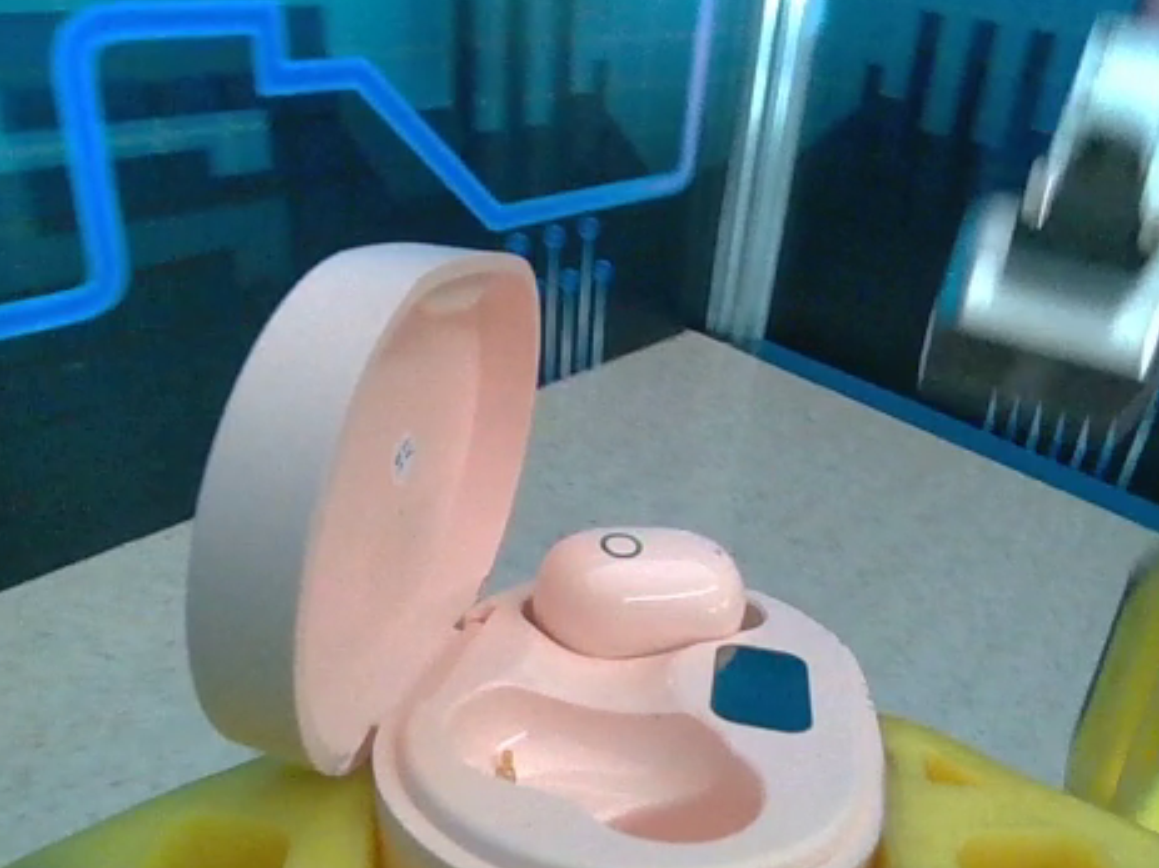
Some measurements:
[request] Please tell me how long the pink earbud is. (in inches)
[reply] 0.8 in
